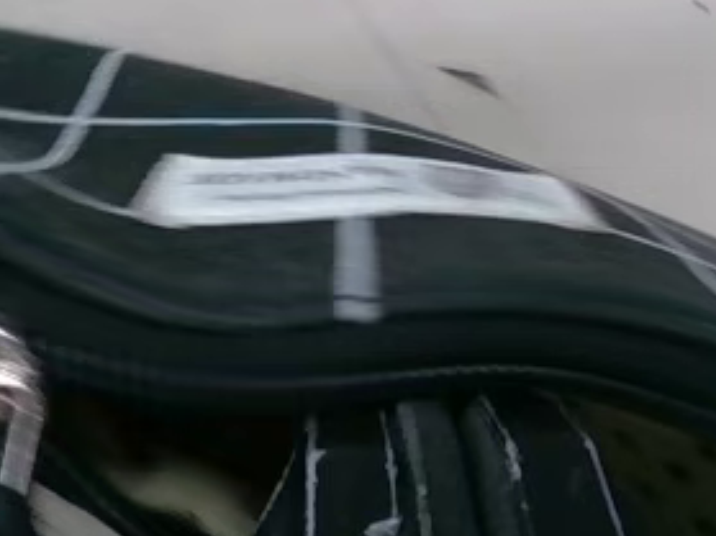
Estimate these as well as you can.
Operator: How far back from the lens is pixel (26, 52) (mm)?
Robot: It's about 152 mm away.
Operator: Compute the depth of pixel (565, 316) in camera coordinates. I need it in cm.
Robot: Around 8.5 cm.
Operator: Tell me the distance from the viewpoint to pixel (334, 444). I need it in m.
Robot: About 0.074 m.
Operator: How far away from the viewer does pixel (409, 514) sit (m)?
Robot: Roughly 0.068 m from the viewpoint.
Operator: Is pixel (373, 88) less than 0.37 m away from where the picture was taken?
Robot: Yes
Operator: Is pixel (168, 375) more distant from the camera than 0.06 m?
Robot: Yes
